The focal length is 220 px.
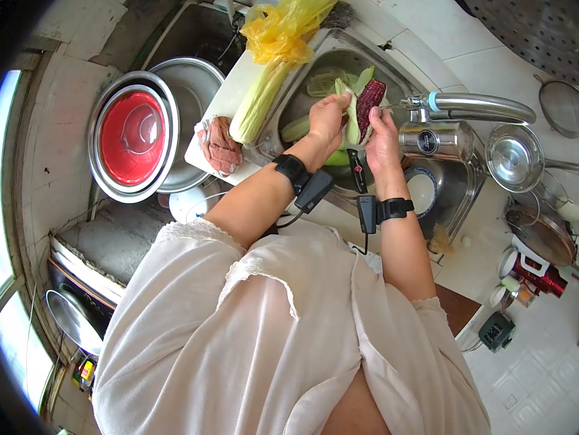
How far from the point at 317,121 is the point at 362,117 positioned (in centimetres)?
10.1

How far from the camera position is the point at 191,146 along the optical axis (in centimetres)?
43.4

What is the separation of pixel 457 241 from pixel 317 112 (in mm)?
664

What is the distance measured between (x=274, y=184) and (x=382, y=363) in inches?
10.66

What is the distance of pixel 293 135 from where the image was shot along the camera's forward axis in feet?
1.82

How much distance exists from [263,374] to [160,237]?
20.4 cm

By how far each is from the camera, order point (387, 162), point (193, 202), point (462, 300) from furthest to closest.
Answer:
point (462, 300) > point (193, 202) > point (387, 162)

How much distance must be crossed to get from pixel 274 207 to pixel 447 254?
0.67 meters

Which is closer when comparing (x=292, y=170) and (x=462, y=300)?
(x=292, y=170)

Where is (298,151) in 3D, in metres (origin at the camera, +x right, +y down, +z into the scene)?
(0.012, -0.106, 0.347)

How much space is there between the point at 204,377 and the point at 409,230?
1.168 feet

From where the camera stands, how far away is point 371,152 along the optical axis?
1.329 feet

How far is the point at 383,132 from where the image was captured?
363mm

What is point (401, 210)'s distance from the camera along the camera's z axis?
35.2 cm

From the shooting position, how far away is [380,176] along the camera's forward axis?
0.39 m

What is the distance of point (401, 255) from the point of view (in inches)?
12.92

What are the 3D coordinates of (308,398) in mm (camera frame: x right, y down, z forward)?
(8, 121, 112)

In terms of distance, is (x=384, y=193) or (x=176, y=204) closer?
(x=384, y=193)

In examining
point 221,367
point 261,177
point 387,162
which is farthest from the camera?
point 387,162

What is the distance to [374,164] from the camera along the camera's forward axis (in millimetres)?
400

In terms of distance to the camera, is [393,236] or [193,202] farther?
[193,202]

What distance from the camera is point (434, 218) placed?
682 mm

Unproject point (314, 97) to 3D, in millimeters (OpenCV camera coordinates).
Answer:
(62, -340, 562)
